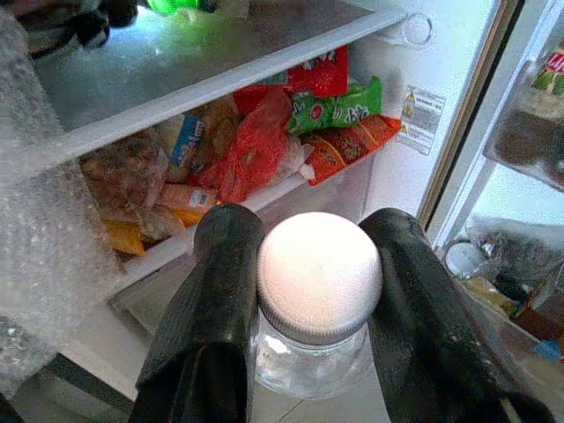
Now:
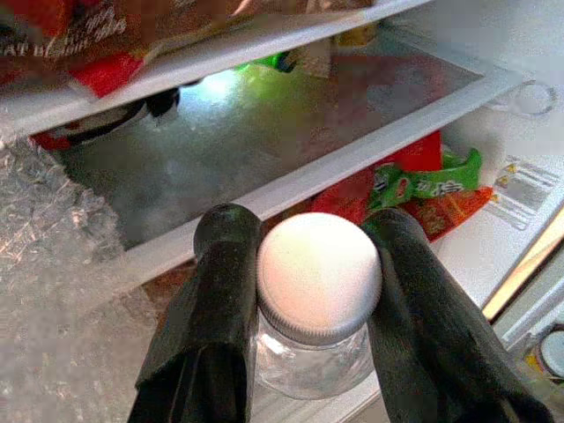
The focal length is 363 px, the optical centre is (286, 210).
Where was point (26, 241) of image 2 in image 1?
out of view
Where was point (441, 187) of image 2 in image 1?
[352, 112]
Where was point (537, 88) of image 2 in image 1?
[419, 19]
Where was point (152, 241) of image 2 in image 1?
[81, 130]
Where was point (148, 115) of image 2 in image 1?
[79, 48]
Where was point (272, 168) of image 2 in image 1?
[191, 80]
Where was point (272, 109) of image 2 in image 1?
[195, 41]
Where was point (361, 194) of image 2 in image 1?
[281, 118]
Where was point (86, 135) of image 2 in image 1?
hidden
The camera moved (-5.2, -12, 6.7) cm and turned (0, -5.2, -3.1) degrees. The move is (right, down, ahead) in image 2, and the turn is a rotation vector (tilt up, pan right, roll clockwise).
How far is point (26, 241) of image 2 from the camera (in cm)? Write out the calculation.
In image 1: out of view, so can't triangulate
Estimated depth: about 12.9 cm
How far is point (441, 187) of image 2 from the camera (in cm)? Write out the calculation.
In image 1: (352, 112)
Lens distortion: small
Corrected for the turn = (352, 112) rotated by (0, 5.2, 3.1) degrees = (392, 115)
Shift in y = 115 - 187 = -72 px
Pixels from centre = 115 - 210 = -95 px
Depth = (focal length * move down - pixels from centre * move ahead) / shift = (363 * (-12) - (-95) * 6.7) / (-72) = (-4356 - (-636.5)) / (-72) = -3719.5 / (-72) = 51.7 cm
